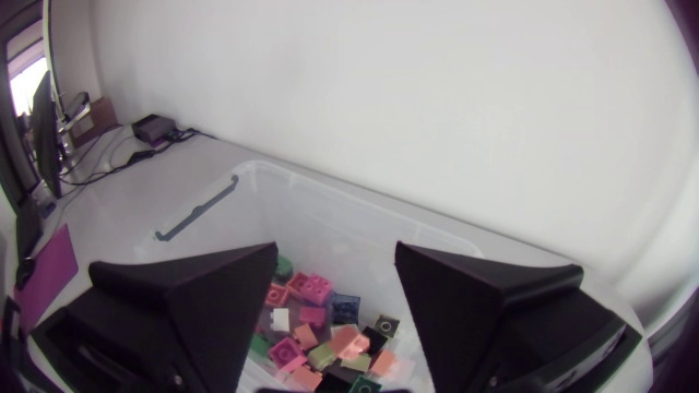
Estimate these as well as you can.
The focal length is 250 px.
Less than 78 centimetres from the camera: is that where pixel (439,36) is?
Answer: Yes.
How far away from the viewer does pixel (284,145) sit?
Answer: 60.2 centimetres.
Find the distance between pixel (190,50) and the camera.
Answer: 57.4 centimetres.
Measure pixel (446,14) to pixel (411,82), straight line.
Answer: 13.4 centimetres.
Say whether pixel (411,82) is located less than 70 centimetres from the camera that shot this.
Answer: Yes.
